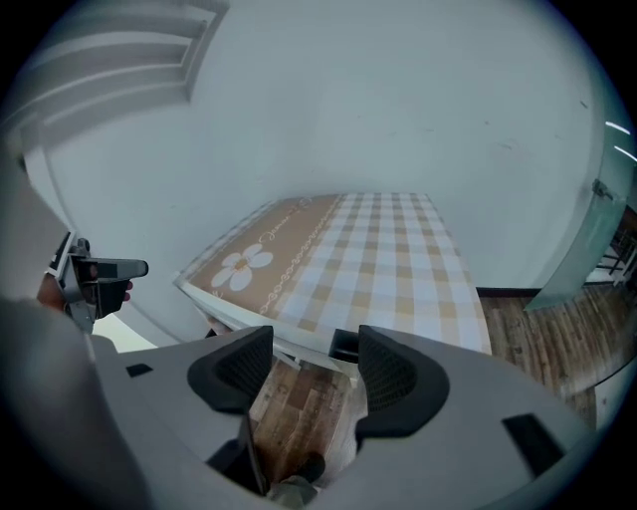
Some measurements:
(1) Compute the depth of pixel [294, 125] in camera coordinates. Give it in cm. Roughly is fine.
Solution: 57 cm
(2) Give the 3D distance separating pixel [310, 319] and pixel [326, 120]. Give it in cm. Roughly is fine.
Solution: 74 cm
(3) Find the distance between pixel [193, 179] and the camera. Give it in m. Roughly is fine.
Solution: 0.76 m
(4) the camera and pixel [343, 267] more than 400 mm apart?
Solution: No
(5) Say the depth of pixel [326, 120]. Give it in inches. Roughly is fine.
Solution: 20 in
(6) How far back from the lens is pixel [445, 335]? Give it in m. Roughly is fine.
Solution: 0.16 m
